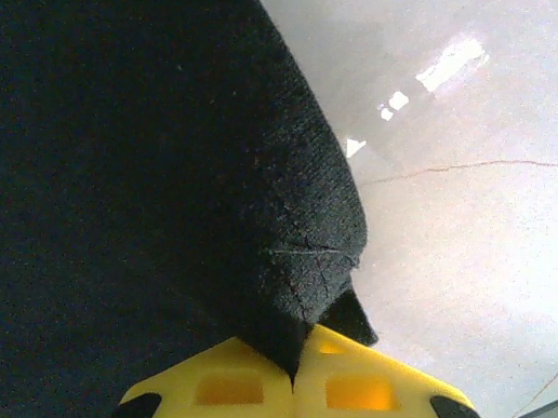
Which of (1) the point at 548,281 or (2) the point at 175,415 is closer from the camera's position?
(2) the point at 175,415

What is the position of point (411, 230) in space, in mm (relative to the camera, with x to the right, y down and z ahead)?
(35, 6, 110)

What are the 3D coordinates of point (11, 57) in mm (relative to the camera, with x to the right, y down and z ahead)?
(-56, -32, 89)

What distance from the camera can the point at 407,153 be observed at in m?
0.097

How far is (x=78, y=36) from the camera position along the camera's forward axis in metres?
0.087

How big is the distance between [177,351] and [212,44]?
8.9 centimetres

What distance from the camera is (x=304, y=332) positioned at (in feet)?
0.285

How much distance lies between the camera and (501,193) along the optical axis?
10.5 centimetres

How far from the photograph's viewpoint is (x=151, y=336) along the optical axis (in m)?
0.129

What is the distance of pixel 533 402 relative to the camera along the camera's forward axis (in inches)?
6.20

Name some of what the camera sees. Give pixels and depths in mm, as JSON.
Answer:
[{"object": "pinched black cloth", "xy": [129, 153], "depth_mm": 102}]

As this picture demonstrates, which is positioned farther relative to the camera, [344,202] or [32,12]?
[344,202]

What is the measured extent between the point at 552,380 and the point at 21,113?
0.185 m

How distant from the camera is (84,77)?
0.092 m

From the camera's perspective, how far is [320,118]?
9.3 cm

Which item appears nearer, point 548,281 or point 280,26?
point 280,26

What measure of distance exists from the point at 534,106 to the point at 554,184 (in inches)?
0.92

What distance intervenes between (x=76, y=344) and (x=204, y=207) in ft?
0.219
